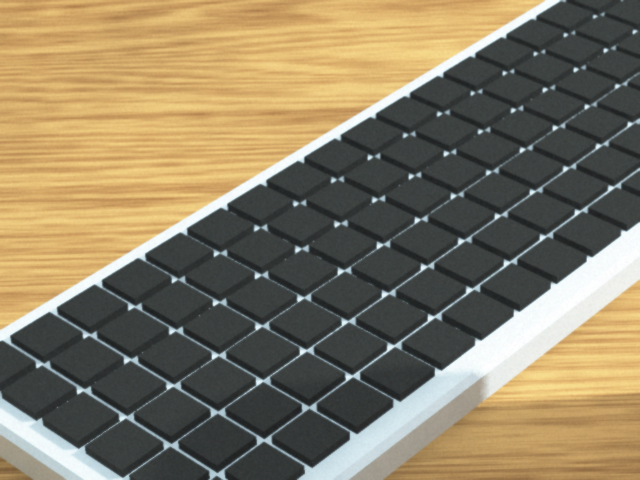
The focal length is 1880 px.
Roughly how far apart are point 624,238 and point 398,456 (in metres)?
0.12

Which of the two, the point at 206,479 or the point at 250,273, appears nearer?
the point at 206,479

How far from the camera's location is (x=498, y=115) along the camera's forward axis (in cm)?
68.1

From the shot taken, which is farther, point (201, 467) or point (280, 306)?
point (280, 306)

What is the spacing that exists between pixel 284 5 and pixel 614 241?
228mm

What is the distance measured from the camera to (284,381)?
1.841 feet

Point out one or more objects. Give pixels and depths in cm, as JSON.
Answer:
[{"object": "keyboard", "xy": [354, 277], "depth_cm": 60.3}]

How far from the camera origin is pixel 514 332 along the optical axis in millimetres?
581

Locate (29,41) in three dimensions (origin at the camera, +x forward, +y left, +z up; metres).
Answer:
(0.773, 0.119, 0.082)

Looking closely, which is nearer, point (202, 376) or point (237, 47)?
point (202, 376)

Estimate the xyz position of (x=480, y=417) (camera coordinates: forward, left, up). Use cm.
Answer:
(57.0, -4.9, -5.4)

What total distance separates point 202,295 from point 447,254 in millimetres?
81

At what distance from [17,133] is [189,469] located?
0.23 metres

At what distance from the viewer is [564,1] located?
0.75 metres

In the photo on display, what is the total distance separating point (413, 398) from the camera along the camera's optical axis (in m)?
0.56

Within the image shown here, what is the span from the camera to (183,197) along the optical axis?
26.56 inches

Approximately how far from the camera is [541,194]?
637 millimetres

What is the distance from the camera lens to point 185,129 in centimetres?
71.2
